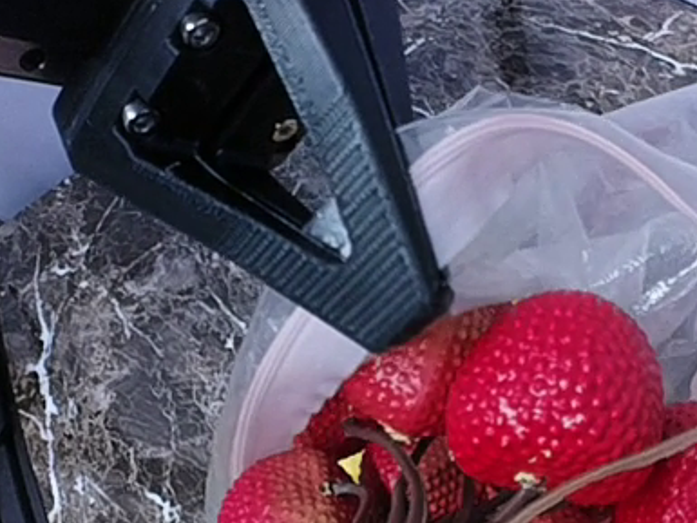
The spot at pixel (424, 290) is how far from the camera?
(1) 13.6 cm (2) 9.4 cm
(2)
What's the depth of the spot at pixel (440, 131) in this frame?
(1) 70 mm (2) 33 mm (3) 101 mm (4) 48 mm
(3)
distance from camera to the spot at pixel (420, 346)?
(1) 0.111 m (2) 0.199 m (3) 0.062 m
(1)
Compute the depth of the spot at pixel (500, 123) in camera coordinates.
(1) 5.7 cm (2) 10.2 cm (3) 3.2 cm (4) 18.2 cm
(2)
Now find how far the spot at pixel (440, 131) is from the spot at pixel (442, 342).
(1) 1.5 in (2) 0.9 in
(1)
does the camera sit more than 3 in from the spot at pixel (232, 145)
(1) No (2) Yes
(2)
